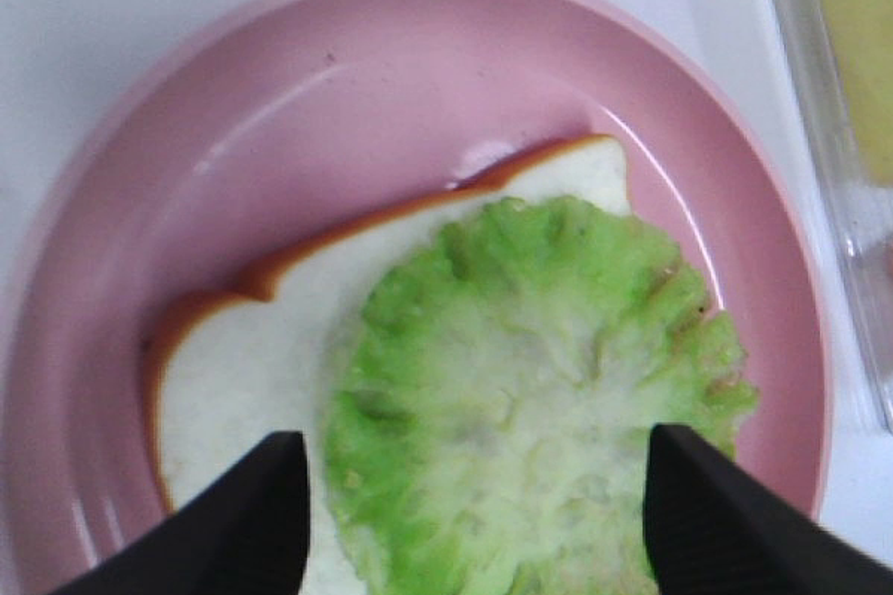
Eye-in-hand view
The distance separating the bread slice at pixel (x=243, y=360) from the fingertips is 6 cm.
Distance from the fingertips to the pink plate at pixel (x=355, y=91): 10 cm.
